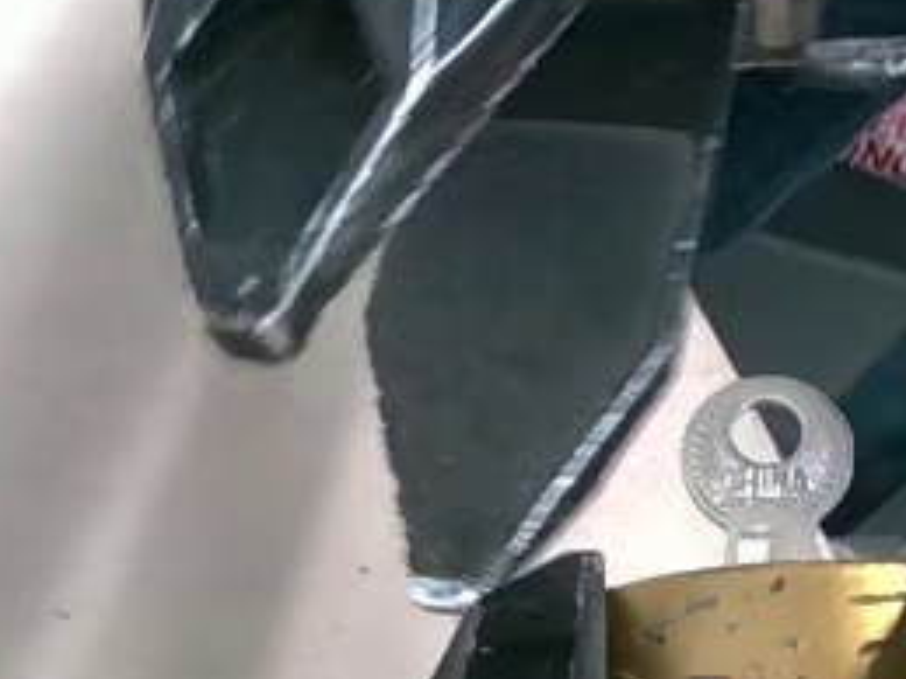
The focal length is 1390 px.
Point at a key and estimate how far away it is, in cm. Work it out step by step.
Pixel: (774, 474)
Edges: (683, 470), (851, 470)
Size in pixels = 851 - 683 = 168 px
Actual size ≈ 1.3 cm
Distance from the camera = focal length · actual size / size in pixels = 1390 · 1.3 / 168 = 10.8 cm
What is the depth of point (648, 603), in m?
0.095
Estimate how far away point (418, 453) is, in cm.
10.1
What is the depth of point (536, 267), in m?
0.105
